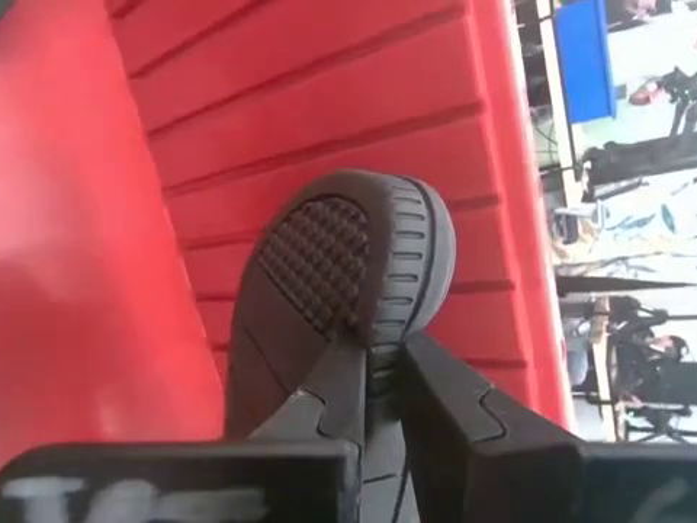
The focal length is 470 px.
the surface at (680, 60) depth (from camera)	256.3 centimetres
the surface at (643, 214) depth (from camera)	293.5 centimetres
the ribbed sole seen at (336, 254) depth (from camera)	11.4 centimetres
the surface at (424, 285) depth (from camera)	10.2 centimetres
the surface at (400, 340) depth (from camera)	9.8 centimetres
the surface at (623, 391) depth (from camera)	311.7 centimetres
